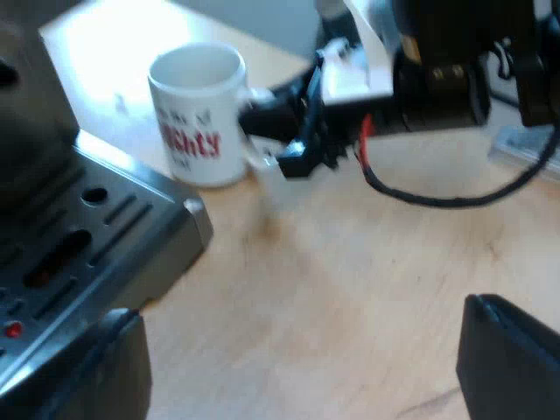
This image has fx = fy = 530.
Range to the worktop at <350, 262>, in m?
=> about 0.456 metres
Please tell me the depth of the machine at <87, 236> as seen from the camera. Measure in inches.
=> about 14.8 inches
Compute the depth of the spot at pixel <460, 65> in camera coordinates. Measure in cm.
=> about 31.4 centimetres
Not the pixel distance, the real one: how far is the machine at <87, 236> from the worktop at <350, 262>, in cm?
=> about 21.2 centimetres
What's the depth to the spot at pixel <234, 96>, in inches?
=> about 16.8 inches
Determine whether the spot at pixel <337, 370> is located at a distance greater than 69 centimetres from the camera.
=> no
